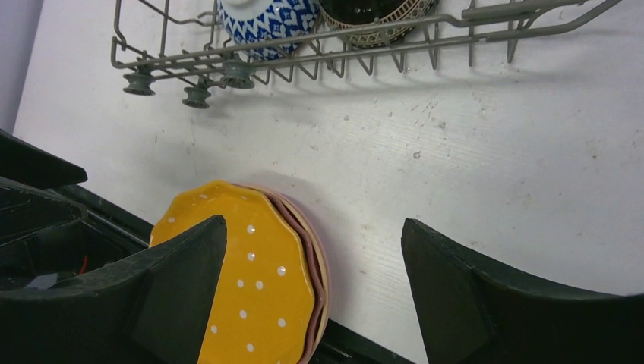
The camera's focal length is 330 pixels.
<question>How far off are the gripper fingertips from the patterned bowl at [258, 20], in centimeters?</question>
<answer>24.6 cm</answer>
